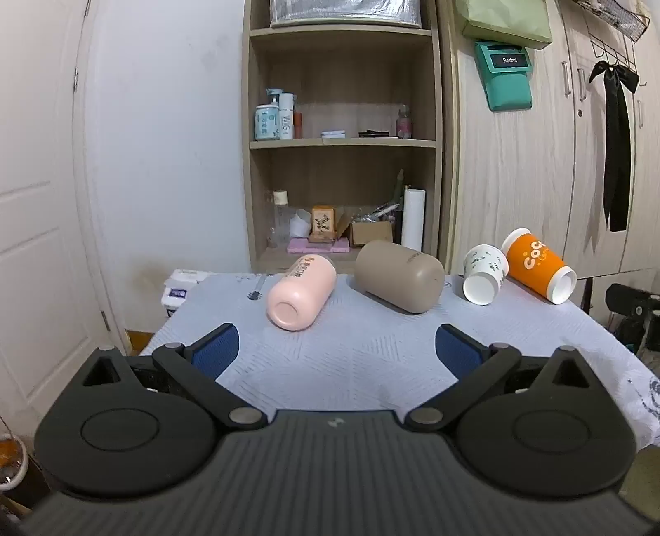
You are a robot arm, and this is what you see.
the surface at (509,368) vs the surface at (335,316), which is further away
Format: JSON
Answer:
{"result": "surface at (335,316)"}
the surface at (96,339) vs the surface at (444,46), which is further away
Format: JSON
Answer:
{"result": "surface at (96,339)"}
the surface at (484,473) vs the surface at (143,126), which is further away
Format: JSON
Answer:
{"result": "surface at (143,126)"}
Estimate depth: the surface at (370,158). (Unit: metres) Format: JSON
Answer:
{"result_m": 0.96}
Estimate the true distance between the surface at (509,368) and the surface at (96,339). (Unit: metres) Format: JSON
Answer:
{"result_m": 1.54}
